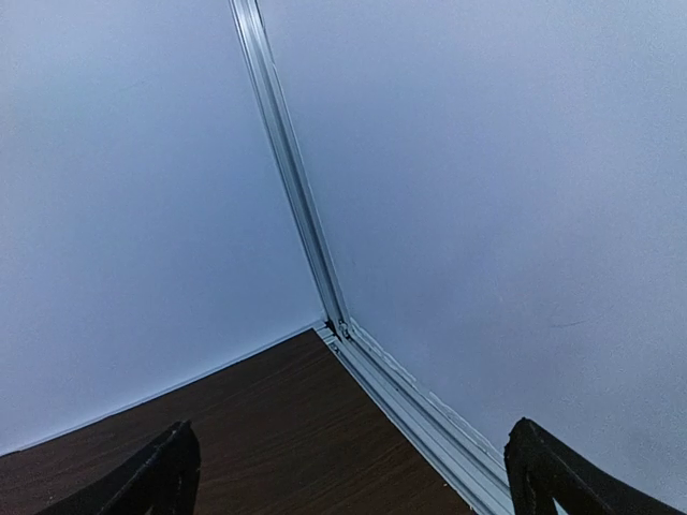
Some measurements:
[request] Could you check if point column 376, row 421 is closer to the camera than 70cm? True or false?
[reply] True
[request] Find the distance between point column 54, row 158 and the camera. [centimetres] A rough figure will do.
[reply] 38cm
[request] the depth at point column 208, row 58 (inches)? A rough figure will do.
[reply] 17in
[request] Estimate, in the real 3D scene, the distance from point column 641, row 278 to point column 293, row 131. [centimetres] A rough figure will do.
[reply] 46cm
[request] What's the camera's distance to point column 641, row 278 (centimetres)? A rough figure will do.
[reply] 13cm
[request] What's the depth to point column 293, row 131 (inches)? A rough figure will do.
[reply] 19in
